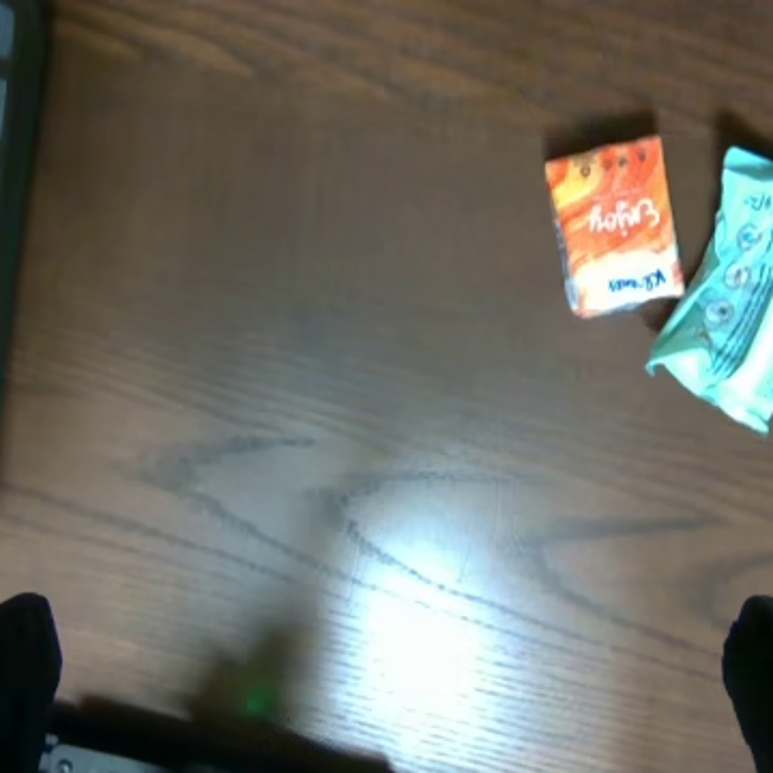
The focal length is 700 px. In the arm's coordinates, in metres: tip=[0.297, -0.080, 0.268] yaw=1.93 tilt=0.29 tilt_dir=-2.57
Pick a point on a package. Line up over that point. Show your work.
Package: at (610, 194)
Going straight down, the gripper lands at: (421, 361)
Offset right in the picture ≈ 0.085 m
Offset up in the picture ≈ 0.082 m
Picture right, in the arm's axes = (cos(yaw), sin(yaw)) = (cos(1.93), sin(1.93)) = (-0.352, 0.936)
Picture up, in the arm's axes = (-sin(yaw), cos(yaw)) = (-0.936, -0.352)
Move = offset right · picture right + offset up · picture up = 0.085 · (-0.352, 0.936) + 0.082 · (-0.936, -0.352) = (-0.107, 0.051) m
Target = tip + move = (0.297, -0.080) + (-0.107, 0.051) = (0.190, -0.029) m
Length of the move = √((-0.107)² + 0.051²) = 0.119 m
Already lined up (within 0.02 m)? 0.119 ≥ 0.02, so no
